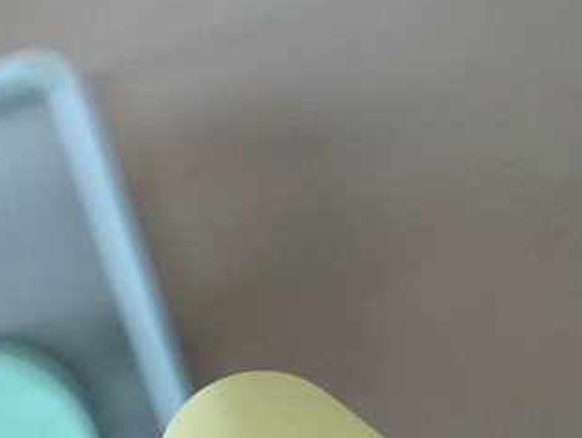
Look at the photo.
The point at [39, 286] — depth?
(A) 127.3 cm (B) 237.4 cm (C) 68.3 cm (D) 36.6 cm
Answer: D
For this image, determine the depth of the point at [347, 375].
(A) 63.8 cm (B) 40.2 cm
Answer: B
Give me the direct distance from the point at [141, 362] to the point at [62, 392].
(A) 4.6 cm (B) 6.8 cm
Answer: A
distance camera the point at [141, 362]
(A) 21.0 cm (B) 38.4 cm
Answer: B
